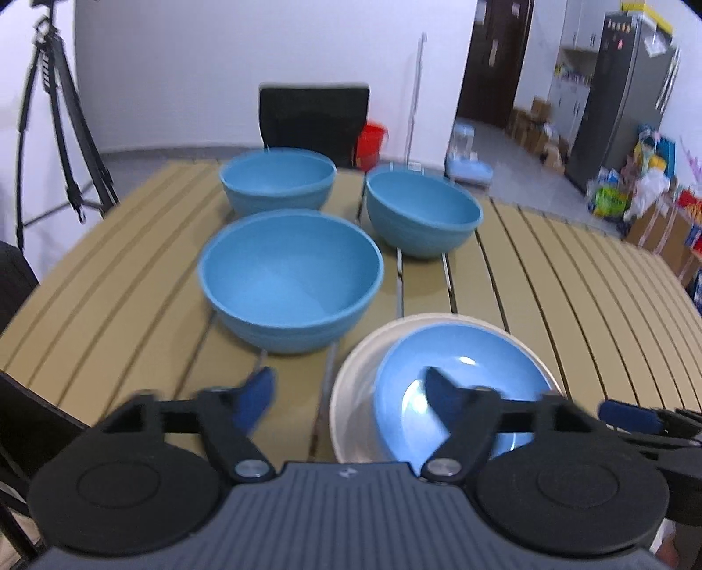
Query: How much further from the camera does the surface at (x=386, y=88) appear to be than the spot @ (x=474, y=372) (cm)?
Result: 121 cm
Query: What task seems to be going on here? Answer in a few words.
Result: Arranging tableware on a table
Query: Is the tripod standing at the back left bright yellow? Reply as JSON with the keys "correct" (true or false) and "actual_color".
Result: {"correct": false, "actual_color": "black"}
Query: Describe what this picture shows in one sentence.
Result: Black gripper fingers reach over a slatted wooden table holding four blue bowls, one of them on a cream plate, in a room with a tripod, a chair and a fridge in the background.
